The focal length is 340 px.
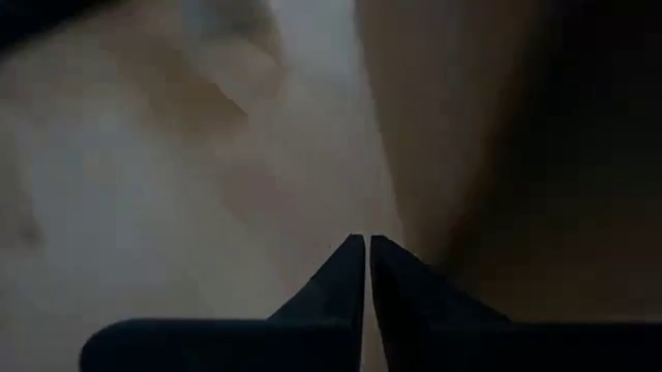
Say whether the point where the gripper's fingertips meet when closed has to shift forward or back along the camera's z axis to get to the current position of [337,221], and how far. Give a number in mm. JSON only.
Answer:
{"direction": "forward", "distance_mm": 49}

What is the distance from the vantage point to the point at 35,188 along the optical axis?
0.196 meters

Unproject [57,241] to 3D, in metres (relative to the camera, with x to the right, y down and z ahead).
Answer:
(-0.143, 0.028, 0.173)

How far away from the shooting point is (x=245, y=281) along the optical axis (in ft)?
0.487

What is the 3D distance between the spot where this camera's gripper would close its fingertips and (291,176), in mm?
78

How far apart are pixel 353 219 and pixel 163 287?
9.2 centimetres

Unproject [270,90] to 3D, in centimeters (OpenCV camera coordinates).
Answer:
(-3.9, -6.2, 21.6)

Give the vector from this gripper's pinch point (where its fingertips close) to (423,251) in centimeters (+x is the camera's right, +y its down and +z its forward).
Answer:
(2.9, 0.9, 3.7)

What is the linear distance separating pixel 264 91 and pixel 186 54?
0.083 metres

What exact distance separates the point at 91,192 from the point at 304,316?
187 mm

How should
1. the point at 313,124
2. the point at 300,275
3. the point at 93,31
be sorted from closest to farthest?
the point at 300,275
the point at 313,124
the point at 93,31

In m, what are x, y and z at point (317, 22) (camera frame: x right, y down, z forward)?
(-0.011, -0.124, 0.251)

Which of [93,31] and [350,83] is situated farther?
[93,31]

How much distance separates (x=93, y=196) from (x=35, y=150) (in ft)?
0.226

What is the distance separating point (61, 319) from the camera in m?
0.149

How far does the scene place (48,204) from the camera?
188mm

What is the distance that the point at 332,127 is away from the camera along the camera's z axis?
192 mm

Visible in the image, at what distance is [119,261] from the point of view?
162 mm

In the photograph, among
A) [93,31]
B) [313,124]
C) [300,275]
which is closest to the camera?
[300,275]

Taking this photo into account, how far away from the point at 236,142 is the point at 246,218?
0.173ft

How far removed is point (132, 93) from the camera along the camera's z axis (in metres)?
0.232

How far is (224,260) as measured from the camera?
0.508ft

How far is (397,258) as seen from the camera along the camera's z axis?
81 mm

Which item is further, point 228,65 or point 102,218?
point 228,65

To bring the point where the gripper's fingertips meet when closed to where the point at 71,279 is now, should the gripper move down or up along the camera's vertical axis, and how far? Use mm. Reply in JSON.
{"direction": "down", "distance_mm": 26}

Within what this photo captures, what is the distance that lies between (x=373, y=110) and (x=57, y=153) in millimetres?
199
